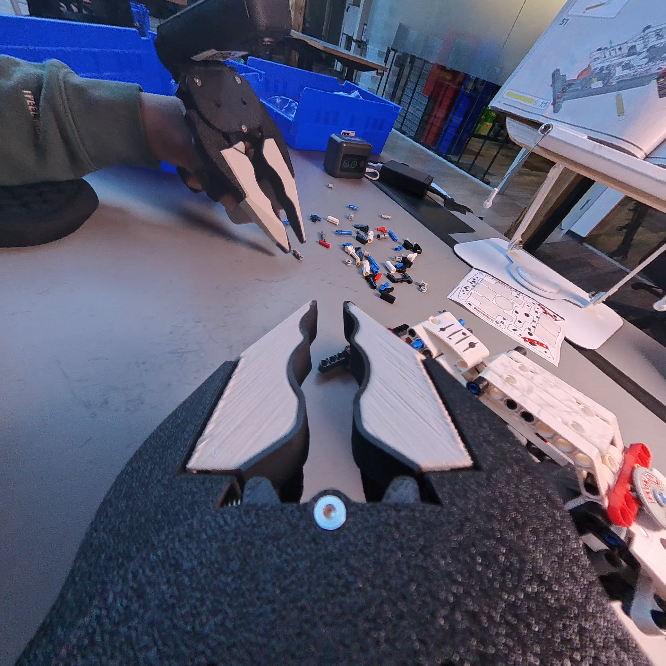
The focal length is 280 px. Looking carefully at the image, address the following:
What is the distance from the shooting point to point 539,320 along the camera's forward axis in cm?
34.2

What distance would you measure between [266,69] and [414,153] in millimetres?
4137

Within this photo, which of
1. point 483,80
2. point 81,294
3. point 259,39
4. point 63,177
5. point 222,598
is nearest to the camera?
point 222,598

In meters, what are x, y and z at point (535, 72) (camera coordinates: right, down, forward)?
(0.248, -0.320, 0.343)

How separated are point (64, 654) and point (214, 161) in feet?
0.928

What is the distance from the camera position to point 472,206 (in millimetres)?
2993

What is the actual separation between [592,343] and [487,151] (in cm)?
528.9

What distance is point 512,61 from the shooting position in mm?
3220

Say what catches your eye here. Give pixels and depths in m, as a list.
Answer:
- open booklet (594,72): 0.301 m
- pin (297,255): 0.314 m
- white model (540,414): 0.129 m
- short black beam (333,361): 0.216 m

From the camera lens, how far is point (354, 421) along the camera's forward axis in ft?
0.243

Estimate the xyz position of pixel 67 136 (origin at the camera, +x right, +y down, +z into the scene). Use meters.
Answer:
(-0.225, -0.166, 0.237)

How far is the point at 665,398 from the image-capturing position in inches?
12.10

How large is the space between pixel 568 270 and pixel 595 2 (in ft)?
8.913

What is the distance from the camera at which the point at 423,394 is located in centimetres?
8.2

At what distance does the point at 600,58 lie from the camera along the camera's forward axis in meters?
0.300

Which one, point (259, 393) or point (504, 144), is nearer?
point (259, 393)

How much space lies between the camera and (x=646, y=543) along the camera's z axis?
0.361 feet

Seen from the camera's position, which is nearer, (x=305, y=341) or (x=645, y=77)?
(x=305, y=341)
